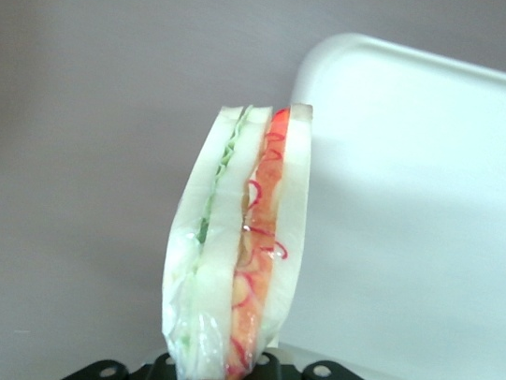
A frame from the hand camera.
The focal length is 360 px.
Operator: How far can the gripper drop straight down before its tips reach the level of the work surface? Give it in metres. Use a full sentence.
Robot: The tool tip's height over the work surface is 0.137 meters.
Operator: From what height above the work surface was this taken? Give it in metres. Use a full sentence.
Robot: The lens's height over the work surface is 0.277 meters.
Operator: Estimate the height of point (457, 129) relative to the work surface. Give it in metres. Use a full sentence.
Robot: Measured up from the work surface, point (457, 129) is at 0.000 meters.
